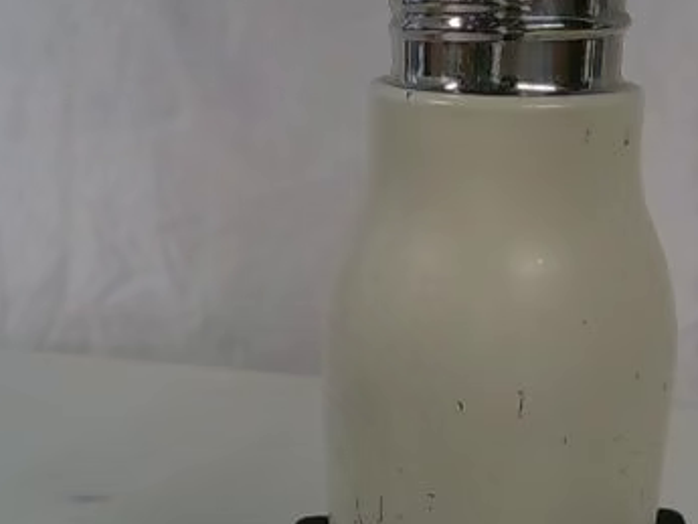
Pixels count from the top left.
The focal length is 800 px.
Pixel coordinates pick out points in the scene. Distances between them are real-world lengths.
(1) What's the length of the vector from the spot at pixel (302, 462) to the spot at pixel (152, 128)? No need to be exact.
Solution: approx 283 mm
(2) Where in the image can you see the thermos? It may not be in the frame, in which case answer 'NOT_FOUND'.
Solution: (502, 371)
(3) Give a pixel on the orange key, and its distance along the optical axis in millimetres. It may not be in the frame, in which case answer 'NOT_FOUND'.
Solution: NOT_FOUND
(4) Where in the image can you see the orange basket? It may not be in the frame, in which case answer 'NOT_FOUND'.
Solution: NOT_FOUND
